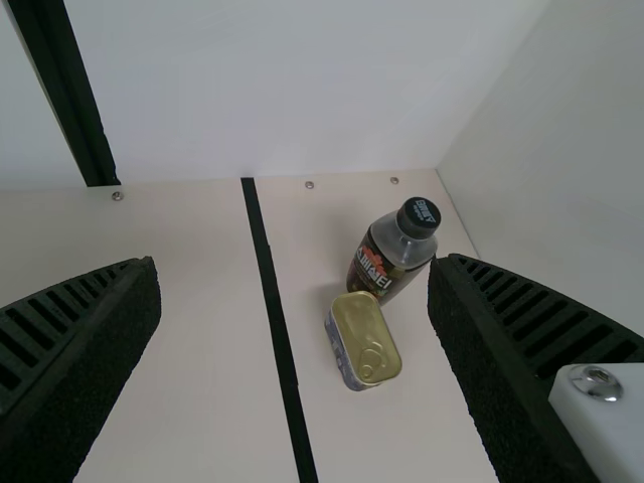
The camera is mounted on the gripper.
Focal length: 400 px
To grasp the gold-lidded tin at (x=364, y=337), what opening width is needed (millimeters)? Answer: about 64 millimeters
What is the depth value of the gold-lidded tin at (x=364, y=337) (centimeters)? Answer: about 42.2 centimeters
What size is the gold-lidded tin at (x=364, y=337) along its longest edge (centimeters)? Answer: about 10.1 centimeters
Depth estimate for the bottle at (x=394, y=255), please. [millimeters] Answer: about 395 millimeters
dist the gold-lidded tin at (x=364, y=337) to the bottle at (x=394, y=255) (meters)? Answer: about 0.097 meters
